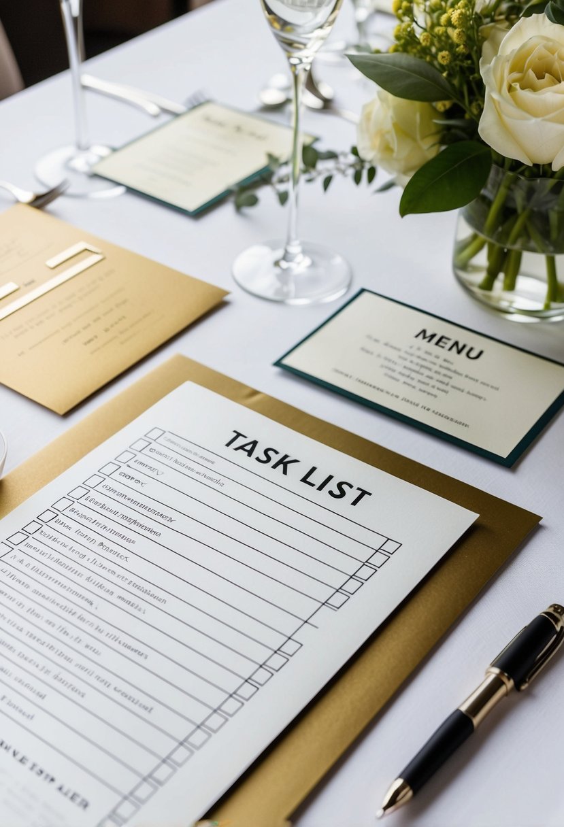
Q: Could you figure out which of the glass stem @ (x=296, y=166) and pixel (x=230, y=514) is farther away?
A: the glass stem @ (x=296, y=166)
Q: For this image, determine the depth of the eucalyptus sprig @ (x=309, y=171). (Unit: inches) No need to be exact. Write numbers in words.
A: thirty-one inches
Q: Is pixel (x=254, y=698) farther from the camera than the green leaf @ (x=405, y=76)?
A: no
Q: Judging from the image, how far is the eucalyptus sprig @ (x=309, y=171) from the glass stem @ (x=296, y=166), in inches? No need to be exact. Write numbers in words.
A: three inches
Q: How far back from the lens is the glass base @ (x=292, y=276), in inches? No need to be exact. Write numbers in words.
A: twenty-nine inches
Q: Quick one: depth of the green bordered card @ (x=198, y=156), in inches? No need to be exact. Write numbers in words.
A: thirty-three inches
